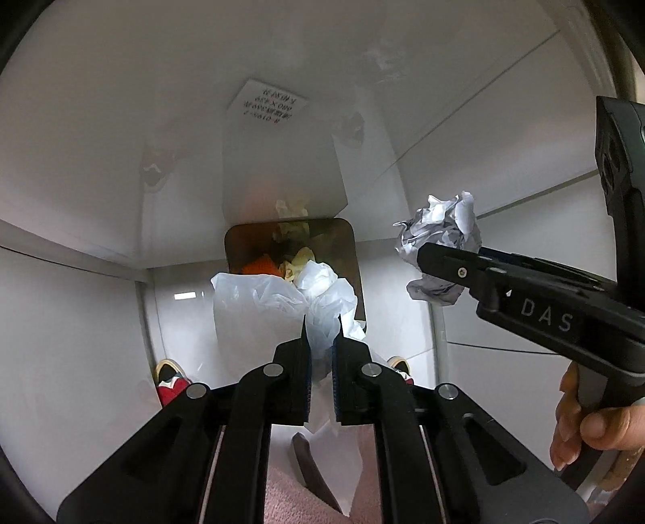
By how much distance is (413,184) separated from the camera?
286 millimetres

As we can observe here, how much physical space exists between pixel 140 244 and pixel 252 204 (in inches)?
8.89

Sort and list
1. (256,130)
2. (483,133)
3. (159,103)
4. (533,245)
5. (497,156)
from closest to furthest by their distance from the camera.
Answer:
(159,103), (256,130), (483,133), (497,156), (533,245)

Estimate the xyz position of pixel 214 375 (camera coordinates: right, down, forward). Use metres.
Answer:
(-0.308, 0.329, 0.602)

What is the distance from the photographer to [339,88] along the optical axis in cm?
11.3

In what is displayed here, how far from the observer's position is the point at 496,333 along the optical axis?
1.764 ft

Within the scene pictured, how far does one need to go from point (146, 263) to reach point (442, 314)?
35.58 inches

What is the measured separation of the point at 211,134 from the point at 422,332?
87.7 cm

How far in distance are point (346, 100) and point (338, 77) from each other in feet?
0.07

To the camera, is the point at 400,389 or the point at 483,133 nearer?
the point at 400,389

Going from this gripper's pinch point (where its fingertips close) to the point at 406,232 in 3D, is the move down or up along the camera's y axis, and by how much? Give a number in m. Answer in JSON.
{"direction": "up", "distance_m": 0.053}

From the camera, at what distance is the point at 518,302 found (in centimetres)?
6.1

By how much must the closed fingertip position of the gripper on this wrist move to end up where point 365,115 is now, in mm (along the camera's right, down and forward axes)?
(28, -130, 11)

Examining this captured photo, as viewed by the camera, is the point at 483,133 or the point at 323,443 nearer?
the point at 483,133

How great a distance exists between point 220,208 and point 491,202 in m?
0.51

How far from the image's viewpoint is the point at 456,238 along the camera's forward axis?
0.427 feet

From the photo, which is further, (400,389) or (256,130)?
(256,130)

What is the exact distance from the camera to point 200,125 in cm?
12.0

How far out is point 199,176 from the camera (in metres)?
0.18

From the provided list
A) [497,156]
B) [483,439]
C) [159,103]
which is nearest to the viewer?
[483,439]

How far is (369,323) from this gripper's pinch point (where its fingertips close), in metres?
0.67

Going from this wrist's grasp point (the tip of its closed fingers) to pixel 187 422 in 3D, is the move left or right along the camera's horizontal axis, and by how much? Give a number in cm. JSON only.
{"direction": "left", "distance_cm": 3.4}

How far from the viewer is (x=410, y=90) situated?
116 millimetres

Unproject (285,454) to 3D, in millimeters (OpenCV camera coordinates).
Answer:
(-121, 628, 611)

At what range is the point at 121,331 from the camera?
1.249 feet

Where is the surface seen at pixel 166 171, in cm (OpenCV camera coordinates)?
(-12.3, -7.0, 15.9)

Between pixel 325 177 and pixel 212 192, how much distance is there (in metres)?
0.11
